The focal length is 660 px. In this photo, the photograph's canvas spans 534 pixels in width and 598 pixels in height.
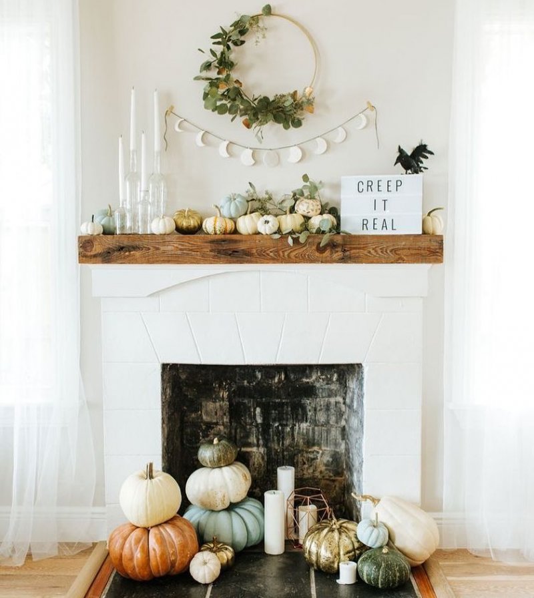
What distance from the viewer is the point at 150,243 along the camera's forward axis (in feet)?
8.39

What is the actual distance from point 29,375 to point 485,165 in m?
2.03

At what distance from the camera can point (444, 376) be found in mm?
2756

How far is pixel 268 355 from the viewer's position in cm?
268

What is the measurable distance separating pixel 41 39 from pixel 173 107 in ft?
1.86

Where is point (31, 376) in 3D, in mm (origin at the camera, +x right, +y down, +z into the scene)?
(-963, 318, 2688)

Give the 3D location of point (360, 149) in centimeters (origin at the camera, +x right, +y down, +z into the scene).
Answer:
(38, -61, 269)

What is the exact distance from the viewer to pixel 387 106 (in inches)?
105

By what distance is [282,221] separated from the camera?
255 centimetres

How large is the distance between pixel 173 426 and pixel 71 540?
64 centimetres

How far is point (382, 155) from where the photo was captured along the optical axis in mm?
2693

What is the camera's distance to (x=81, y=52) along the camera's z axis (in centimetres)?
268

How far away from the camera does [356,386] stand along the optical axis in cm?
280

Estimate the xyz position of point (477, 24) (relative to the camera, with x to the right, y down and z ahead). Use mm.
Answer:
(824, -1075, 2570)

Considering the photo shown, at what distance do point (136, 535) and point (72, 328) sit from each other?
85cm

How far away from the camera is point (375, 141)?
2.69 m

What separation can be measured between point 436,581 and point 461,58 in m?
2.01

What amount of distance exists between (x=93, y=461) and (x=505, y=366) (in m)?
1.75
